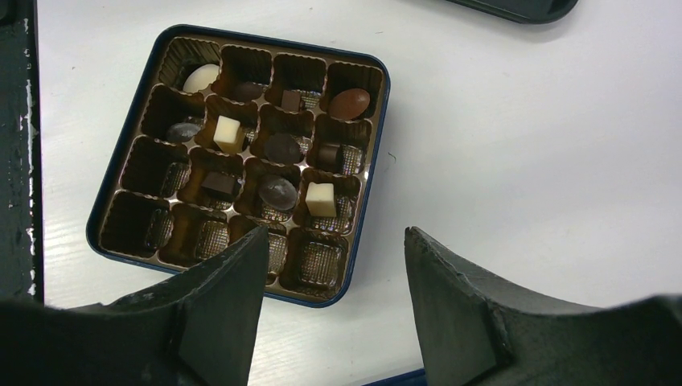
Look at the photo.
**Can you tell how far the spot at (563, 236) is from the camera? (in millimetres)**
277 millimeters

**Please estimate how far the spot at (365, 197) lies from the spot at (116, 157). (in millimetres)**
180 millimeters

**Find the distance between the spot at (116, 157) and the camera. (in millimetres)**
246 millimeters

**How much distance separates the camera from the spot at (45, 52)? (in millimetres)**
335 millimeters

**the depth at the spot at (365, 197)? (in millimetres)**
233 millimeters

**Find the depth of the spot at (215, 99). (in millimetres)**
263 millimeters

**Distance of the spot at (112, 212) from camera < 300 millimeters? Reply YES or NO.**
YES

**I'd like the distance from the camera to the spot at (244, 47). (in millimetres)**
267 millimeters

